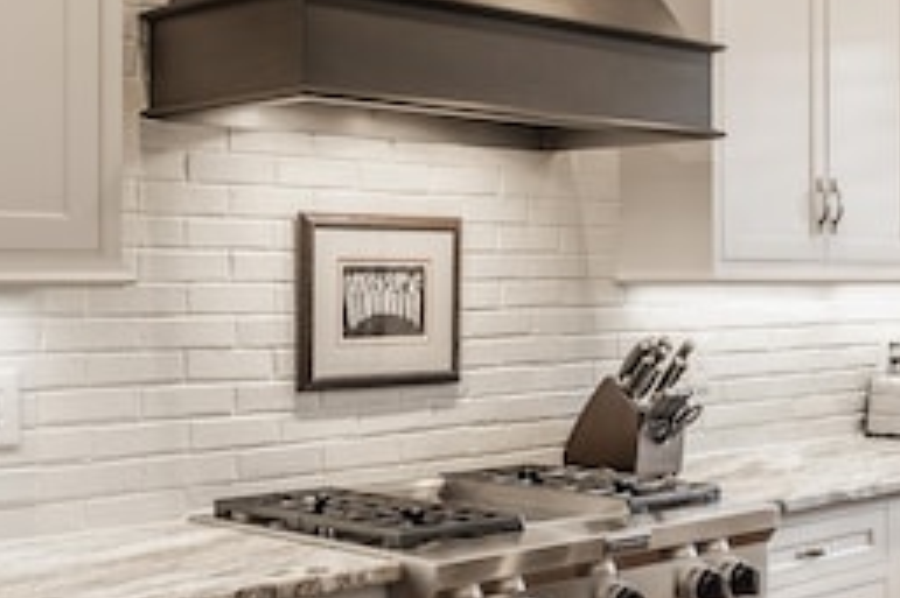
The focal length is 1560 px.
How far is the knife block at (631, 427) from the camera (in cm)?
339.1
